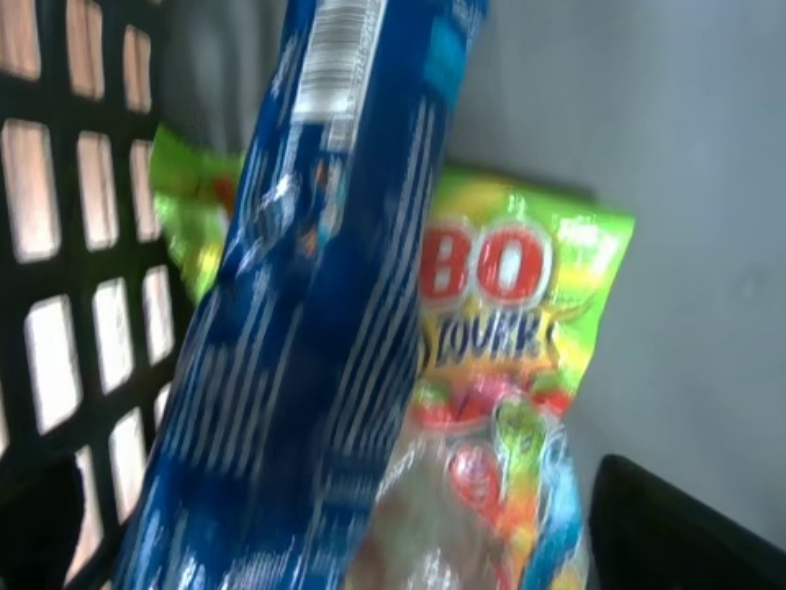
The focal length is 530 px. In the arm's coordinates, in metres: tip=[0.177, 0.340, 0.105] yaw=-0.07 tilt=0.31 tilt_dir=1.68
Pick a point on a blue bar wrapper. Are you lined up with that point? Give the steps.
Blue bar wrapper: pixel (298, 358)
Spot straight below the gripper: (332, 435)
Error right in the picture ≈ -0.007 m
Error up in the picture ≈ 0.018 m
Picture right, in the arm's axes = (cos(yaw), sin(yaw)) = (cos(-0.07), sin(-0.07)) = (0.998, -0.070)
Picture up, in the arm's axes = (-sin(yaw), cos(yaw)) = (0.070, 0.998)
Move = error right × picture right + error up × picture up = -0.007 × (0.998, -0.070) + 0.018 × (0.070, 0.998) = (-0.006, 0.018) m
New position = tip + move = (0.177, 0.340) + (-0.006, 0.018) = (0.171, 0.358) m
Length of the move = √((-0.006)² + 0.018²) = 0.019 m
Lined up (within 0.02 m)? 0.019 < 0.02, so yes
